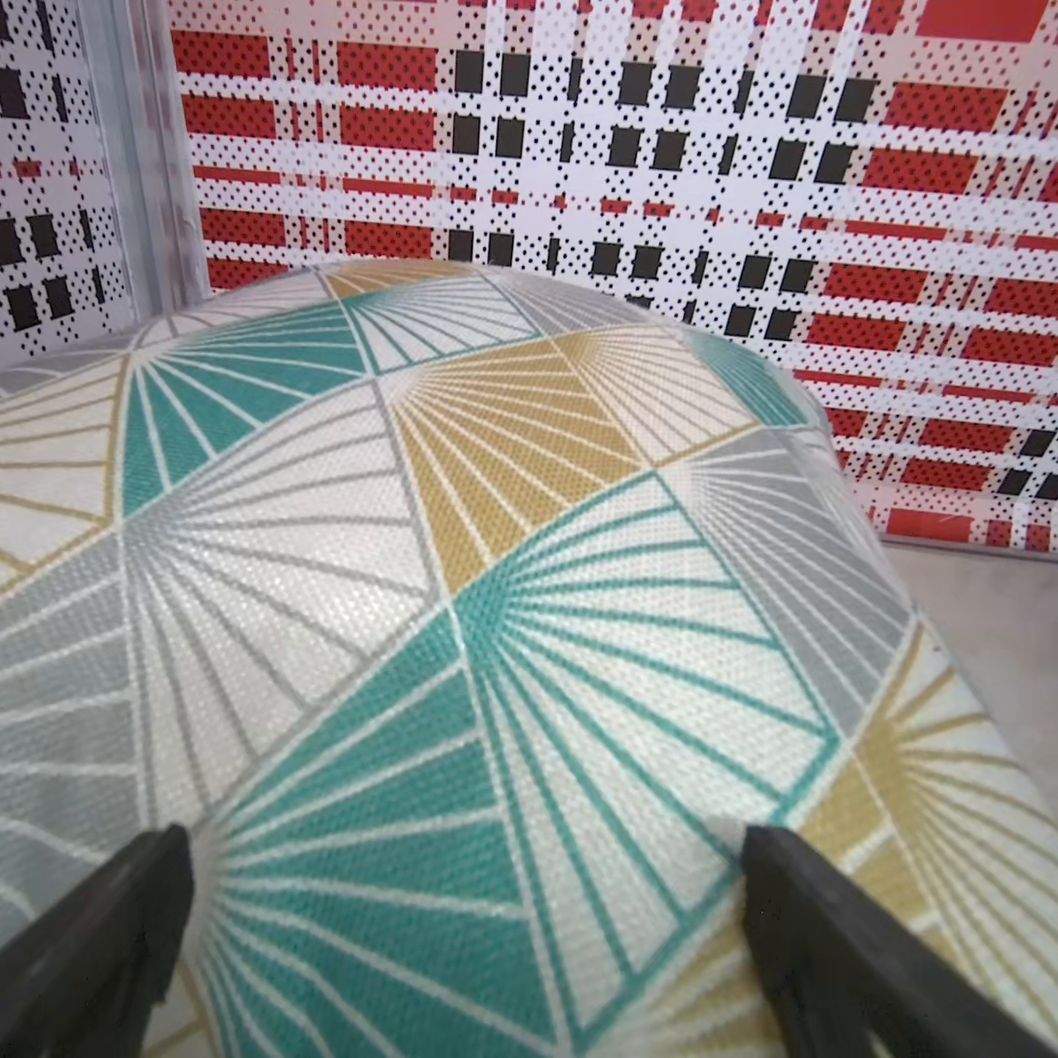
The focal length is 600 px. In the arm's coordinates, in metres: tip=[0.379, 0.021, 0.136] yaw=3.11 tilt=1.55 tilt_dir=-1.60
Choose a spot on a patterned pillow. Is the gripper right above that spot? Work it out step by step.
Patterned pillow: pixel (401, 575)
Going straight down, the gripper lands at: (456, 910)
Offset right in the picture ~ -0.015 m
Offset up in the picture ~ 0.048 m
Picture right, in the arm's axes = (cos(yaw), sin(yaw)) = (cos(3.11), sin(3.11)) = (-1.000, 0.032)
Picture up, in the arm's axes = (-sin(yaw), cos(yaw)) = (-0.032, -1.000)
Move = offset right * picture right + offset up * picture up = -0.015 * (-1.000, 0.032) + 0.048 * (-0.032, -1.000) = (0.013, -0.048) m
Goal = tip + move = (0.379, 0.021) + (0.013, -0.048) = (0.392, -0.027) m
Distance to move = sqrt(0.013**2 + (-0.048)**2) = 0.050 m
Lined up (within 0.02 m)? 0.050 >= 0.02, so no
